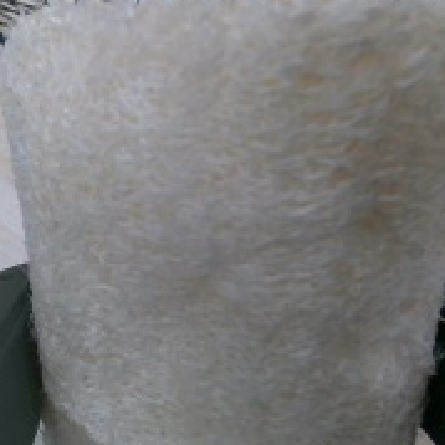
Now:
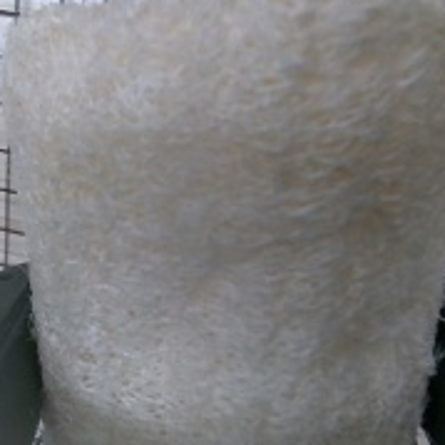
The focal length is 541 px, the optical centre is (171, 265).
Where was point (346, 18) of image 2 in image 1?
on the gripper
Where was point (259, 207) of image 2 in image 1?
moved
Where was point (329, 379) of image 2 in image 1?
moved
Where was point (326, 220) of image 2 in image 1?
moved
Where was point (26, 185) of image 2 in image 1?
on the gripper
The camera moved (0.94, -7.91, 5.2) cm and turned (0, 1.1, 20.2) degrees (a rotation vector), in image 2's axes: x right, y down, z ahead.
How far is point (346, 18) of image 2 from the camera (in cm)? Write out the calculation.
Match in image 1: it moves with the camera, so can't triangulate
Estimated depth ≈ 4.8 cm
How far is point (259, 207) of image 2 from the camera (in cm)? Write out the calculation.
Match in image 1: it moved, so can't triangulate
Estimated depth ≈ 5.5 cm
